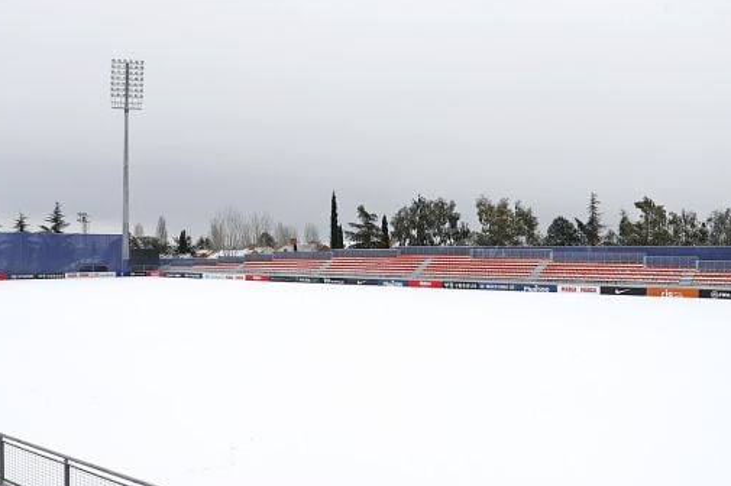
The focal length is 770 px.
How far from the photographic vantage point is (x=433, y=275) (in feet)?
173

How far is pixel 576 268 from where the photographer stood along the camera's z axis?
48218mm

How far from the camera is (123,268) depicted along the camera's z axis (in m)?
58.2

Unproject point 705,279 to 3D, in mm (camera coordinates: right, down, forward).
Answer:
(18350, 1974, 43010)

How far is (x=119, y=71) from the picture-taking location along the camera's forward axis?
5816cm

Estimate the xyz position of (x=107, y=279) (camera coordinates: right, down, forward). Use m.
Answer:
(-18.60, 2.63, 54.58)

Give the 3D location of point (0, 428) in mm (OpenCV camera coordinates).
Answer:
(-5305, 2691, 10959)

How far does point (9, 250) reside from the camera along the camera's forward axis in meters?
52.9

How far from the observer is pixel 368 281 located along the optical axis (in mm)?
53929

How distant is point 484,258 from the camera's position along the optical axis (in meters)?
54.4

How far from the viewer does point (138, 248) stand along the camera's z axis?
241 feet

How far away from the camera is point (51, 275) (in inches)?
2160
